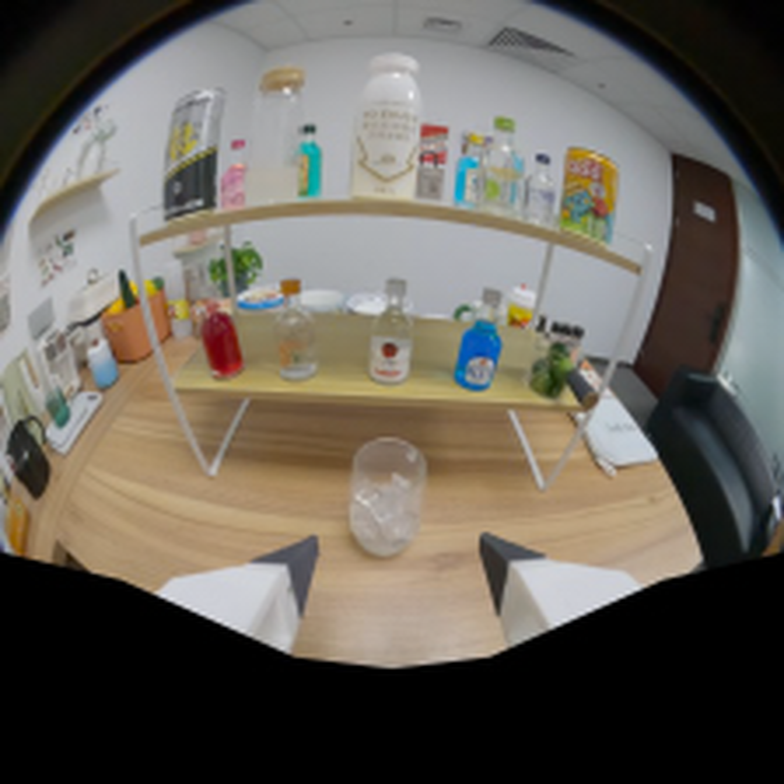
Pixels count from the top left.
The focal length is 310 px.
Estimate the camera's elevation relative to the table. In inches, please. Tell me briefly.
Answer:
The camera is at 13.0 inches.
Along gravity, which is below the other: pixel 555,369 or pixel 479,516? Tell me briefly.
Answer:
It's pixel 479,516.
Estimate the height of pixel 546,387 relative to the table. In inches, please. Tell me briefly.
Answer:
Its height is 6.7 inches.
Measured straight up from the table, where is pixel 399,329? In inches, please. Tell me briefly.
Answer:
Its height is 8.6 inches.
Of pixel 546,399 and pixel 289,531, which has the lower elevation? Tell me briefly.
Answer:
Pixel 289,531 is lower.
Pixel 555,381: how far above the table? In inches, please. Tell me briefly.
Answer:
Its height is 7.1 inches.
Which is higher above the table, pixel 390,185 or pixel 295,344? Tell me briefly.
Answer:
Pixel 390,185 is higher.
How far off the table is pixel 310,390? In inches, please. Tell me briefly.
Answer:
It's 6.3 inches up.
